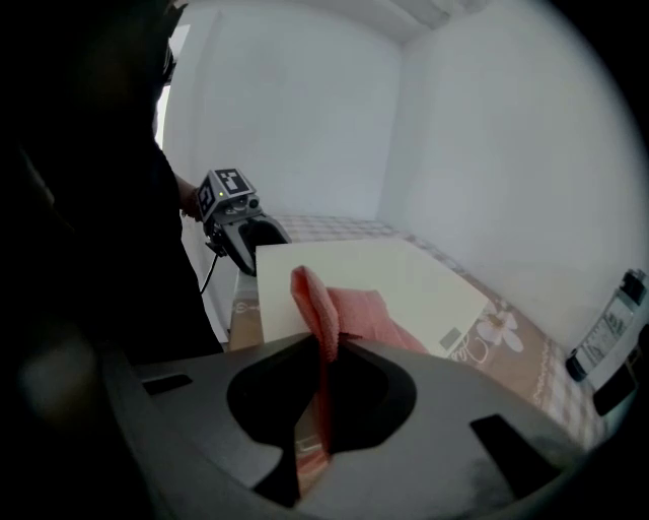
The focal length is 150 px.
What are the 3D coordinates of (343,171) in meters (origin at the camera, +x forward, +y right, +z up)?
(0.681, 0.082, 0.421)

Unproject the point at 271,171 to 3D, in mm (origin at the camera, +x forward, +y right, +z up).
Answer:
(587, -237, 374)

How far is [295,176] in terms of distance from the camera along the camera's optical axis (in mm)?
628

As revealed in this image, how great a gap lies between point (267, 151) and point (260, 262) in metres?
0.592

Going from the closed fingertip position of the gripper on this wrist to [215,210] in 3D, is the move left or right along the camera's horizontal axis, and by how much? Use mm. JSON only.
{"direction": "left", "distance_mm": 168}

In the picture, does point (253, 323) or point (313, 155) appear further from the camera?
point (313, 155)

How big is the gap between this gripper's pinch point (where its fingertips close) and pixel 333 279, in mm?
91

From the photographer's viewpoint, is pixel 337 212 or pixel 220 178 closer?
pixel 220 178

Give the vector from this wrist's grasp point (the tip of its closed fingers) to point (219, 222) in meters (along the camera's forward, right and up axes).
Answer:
(0.099, -0.158, 0.107)

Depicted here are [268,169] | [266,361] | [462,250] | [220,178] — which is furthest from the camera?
[268,169]

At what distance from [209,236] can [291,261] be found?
16.2 centimetres

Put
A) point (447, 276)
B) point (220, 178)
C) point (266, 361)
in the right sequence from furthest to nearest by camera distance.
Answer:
point (447, 276), point (220, 178), point (266, 361)

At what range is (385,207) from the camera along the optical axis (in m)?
0.766

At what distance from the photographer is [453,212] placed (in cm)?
45.0

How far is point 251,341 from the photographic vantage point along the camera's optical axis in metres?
0.154

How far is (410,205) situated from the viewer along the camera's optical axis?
62.5 centimetres

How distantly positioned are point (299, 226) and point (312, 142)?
0.405 meters

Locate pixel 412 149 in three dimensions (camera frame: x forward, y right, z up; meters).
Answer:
(0.560, 0.393, 0.495)

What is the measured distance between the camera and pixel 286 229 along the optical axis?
497mm

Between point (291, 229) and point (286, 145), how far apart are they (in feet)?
1.278

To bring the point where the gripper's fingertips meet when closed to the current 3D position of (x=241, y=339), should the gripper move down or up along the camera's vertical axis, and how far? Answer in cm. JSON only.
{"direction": "down", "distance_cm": 4.2}

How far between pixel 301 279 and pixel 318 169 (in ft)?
2.237

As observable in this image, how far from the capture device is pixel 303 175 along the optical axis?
63.7 cm

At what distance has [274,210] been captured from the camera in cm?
66.4

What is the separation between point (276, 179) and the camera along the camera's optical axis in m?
0.609

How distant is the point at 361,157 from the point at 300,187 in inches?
13.53

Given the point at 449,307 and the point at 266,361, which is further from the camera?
the point at 449,307
